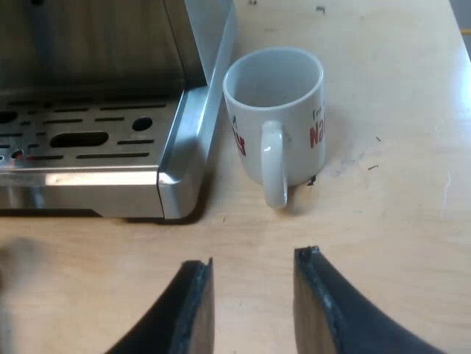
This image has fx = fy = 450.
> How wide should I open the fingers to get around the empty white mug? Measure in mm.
78mm
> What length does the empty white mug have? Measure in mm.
138mm
